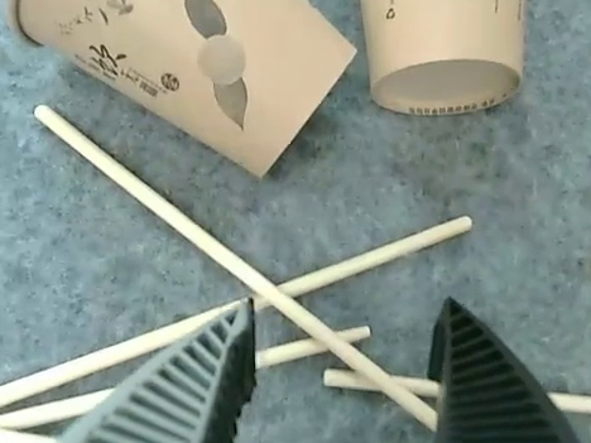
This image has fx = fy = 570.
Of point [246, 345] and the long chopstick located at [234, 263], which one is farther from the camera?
The long chopstick located at [234, 263], by depth.

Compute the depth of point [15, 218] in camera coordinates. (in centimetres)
Estimated at 18.3 centimetres.

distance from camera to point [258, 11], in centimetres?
15.0 centimetres, roughly.

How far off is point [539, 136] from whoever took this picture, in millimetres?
210 millimetres.

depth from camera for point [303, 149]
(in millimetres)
Somewhere near 199 millimetres.

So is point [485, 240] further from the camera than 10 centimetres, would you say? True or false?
true

